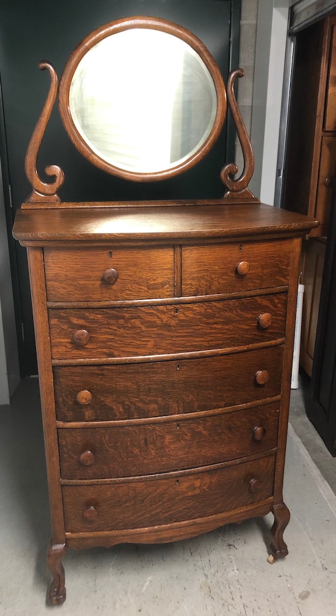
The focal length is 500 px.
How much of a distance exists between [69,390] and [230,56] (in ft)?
6.00

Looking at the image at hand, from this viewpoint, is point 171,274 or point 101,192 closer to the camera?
point 171,274

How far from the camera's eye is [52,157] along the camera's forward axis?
2.54 m

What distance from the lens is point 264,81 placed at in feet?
7.59

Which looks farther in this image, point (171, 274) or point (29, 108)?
point (29, 108)

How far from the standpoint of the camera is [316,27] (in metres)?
2.46

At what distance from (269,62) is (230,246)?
1.27 meters

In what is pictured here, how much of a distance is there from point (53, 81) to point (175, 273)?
845 mm

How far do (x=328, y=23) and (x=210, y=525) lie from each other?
7.49ft

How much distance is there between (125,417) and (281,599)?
0.82m

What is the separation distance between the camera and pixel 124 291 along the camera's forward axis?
140 cm

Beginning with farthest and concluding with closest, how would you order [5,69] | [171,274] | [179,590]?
[5,69]
[179,590]
[171,274]

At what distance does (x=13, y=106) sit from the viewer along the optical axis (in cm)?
246

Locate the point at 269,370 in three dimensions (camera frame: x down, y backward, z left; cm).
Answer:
(21, -163, -33)

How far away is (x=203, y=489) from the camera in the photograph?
1.65 metres

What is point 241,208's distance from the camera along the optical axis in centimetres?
182

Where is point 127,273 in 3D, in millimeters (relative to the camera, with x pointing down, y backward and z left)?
(-96, -1383, 114)

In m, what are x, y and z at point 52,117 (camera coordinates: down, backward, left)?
(-0.94, -2.46, 0.57)

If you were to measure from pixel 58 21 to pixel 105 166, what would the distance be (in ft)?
3.32

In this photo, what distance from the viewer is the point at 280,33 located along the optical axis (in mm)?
2252

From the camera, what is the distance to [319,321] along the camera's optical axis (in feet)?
8.15

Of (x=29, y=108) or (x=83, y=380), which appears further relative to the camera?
(x=29, y=108)

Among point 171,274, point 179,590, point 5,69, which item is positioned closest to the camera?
point 171,274
